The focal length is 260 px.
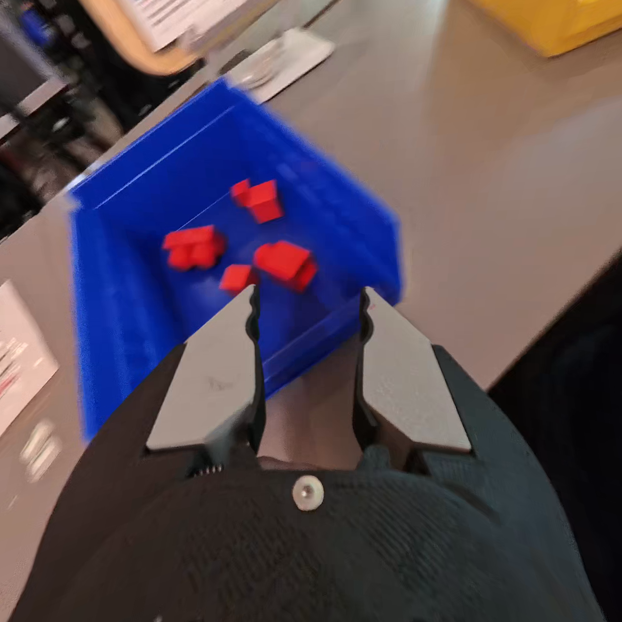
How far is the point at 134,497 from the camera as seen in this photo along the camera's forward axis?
0.052 metres

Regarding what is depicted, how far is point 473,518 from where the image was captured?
4.7 cm

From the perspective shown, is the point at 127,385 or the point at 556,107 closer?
the point at 127,385

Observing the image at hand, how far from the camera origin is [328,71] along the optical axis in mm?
405

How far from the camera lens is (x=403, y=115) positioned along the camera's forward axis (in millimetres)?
318

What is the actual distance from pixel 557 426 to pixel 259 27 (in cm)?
84.5

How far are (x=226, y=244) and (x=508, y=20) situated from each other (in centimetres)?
42.9

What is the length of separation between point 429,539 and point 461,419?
0.104ft

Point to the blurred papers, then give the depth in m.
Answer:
(20, 356), 0.364 m

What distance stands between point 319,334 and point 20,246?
657 mm

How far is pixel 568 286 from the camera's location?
0.195m

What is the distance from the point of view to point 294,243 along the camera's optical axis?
28.9cm

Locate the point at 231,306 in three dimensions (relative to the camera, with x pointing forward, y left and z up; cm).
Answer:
(11.2, 3.4, 0.2)

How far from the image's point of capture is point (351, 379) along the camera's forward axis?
21.8 centimetres

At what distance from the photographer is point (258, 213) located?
0.975 feet

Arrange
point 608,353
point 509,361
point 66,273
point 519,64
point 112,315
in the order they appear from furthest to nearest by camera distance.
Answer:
point 66,273 > point 519,64 > point 608,353 > point 112,315 > point 509,361

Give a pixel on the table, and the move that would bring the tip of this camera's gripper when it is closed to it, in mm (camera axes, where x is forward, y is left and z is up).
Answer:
[471, 168], offset (107, -160, 128)

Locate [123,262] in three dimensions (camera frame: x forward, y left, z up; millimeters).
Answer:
(285, 204, 53)

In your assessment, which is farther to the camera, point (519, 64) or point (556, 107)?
point (519, 64)
